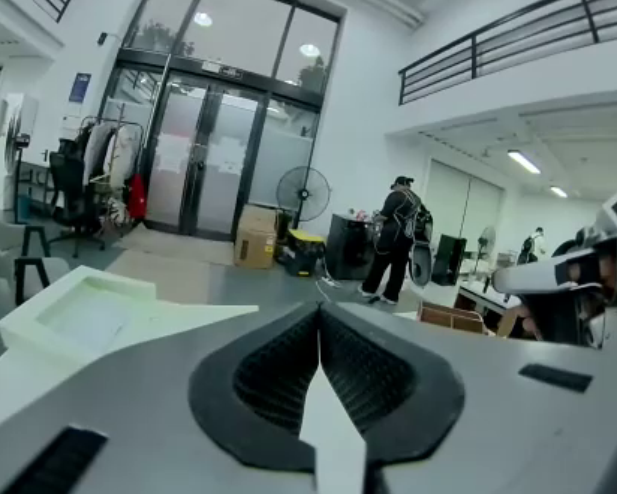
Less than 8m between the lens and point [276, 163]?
Yes

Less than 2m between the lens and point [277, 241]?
No

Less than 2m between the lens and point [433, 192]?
No

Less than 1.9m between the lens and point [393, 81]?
No

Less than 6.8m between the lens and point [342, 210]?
Yes

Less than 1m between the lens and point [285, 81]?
No

